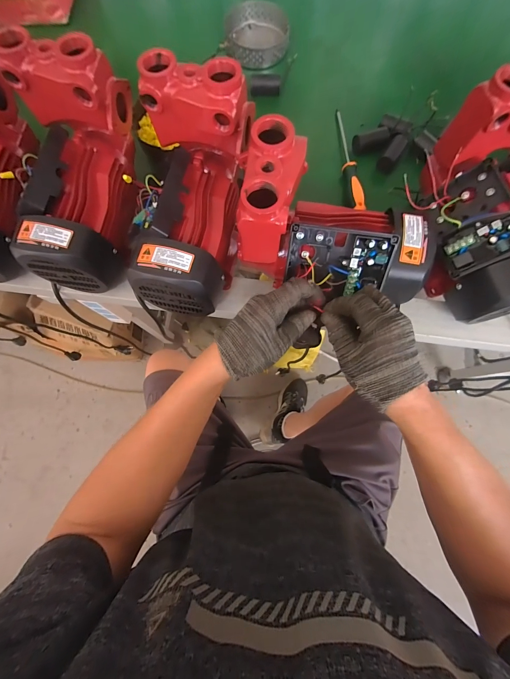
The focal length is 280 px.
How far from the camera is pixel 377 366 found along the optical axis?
0.279 m

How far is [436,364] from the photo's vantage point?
115.9 centimetres

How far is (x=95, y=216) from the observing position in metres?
0.372

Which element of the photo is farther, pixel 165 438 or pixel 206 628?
pixel 165 438

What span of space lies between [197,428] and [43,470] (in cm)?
119.6

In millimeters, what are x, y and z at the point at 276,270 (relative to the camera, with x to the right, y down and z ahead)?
(29, -95, 377)

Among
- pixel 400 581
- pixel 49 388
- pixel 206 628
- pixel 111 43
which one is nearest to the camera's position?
pixel 206 628

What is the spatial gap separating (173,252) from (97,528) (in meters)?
0.306

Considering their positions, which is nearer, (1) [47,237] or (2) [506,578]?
(2) [506,578]

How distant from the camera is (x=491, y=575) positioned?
0.267m

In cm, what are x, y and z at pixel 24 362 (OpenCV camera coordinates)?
(-98.4, 9.7, 117.5)

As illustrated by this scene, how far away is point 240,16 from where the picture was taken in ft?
1.860

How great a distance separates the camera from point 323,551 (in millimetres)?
252

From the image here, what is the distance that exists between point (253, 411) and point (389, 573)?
2.914 feet

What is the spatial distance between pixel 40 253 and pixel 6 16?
0.634 m

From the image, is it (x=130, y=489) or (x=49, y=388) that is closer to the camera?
(x=130, y=489)

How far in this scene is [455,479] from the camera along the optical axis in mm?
274

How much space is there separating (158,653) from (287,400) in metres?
0.922

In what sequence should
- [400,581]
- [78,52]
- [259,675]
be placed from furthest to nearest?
[78,52], [400,581], [259,675]

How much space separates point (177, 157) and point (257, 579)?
45.7 centimetres

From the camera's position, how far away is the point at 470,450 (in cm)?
28.3

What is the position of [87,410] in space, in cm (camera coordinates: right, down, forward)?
(-69.5, 29.7, 114.5)

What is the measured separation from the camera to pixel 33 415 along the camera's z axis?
3.734 feet
